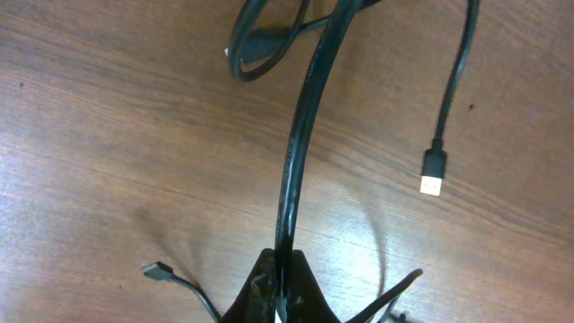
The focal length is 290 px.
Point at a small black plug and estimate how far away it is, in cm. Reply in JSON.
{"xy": [156, 270], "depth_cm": 24.8}
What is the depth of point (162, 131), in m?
0.23
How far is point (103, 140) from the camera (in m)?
0.23
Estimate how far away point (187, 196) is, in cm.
25.5
